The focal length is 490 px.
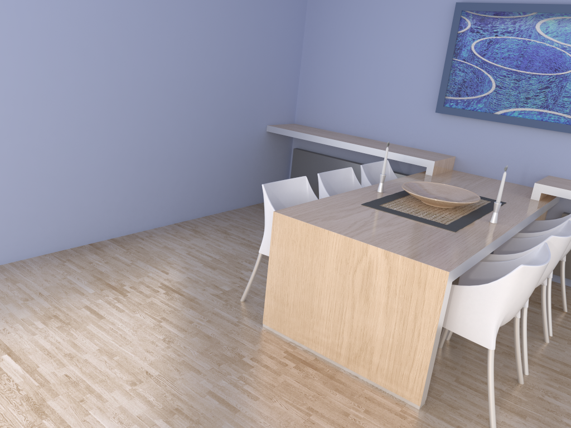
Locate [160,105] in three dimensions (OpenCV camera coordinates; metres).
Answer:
(-1.01, -0.88, 4.01)

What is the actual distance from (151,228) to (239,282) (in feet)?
4.02

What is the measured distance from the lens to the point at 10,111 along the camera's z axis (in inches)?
123

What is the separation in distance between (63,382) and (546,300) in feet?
9.00

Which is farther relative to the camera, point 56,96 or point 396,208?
point 56,96

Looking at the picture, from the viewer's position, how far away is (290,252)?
269cm

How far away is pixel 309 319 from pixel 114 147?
210cm

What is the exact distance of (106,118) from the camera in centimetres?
367

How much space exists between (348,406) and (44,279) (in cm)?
212

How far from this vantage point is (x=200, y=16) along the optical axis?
4072 millimetres

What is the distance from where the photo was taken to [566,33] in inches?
143

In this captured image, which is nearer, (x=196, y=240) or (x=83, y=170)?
(x=83, y=170)

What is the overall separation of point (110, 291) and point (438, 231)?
203 cm

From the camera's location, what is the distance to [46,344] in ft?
8.37

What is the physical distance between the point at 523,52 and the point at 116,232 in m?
3.51

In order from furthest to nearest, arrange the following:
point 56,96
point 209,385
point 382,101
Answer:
point 382,101 > point 56,96 > point 209,385

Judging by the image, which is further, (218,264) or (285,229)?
(218,264)

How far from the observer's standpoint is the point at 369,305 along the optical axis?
7.95ft

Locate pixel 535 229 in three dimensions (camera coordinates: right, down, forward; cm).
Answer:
(180, 11, 355)

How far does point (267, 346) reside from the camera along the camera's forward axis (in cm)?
273

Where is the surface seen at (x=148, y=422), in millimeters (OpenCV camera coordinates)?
(-581, 884, 2099)

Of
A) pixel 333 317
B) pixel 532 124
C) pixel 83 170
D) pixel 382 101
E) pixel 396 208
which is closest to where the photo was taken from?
pixel 333 317

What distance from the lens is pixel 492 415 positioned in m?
2.27
